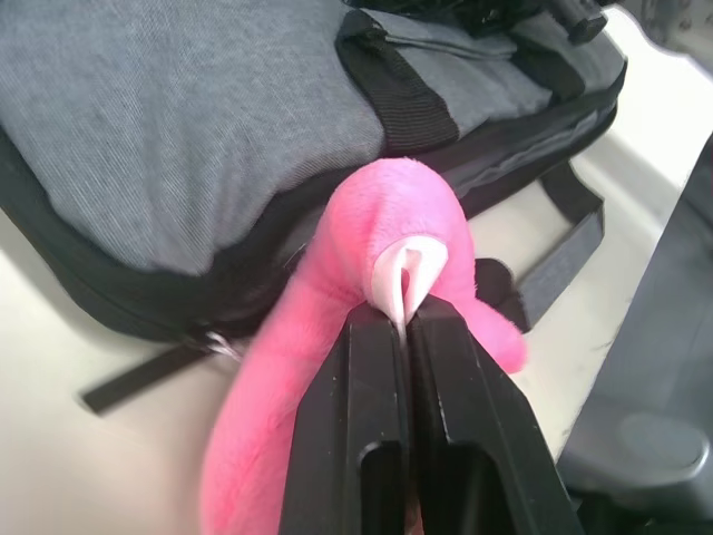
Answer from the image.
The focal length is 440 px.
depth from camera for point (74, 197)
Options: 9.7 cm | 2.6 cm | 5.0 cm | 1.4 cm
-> 9.7 cm
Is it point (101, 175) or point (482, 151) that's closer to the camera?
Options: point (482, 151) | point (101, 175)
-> point (101, 175)
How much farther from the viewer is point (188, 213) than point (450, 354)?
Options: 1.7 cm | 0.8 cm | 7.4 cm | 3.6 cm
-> 3.6 cm
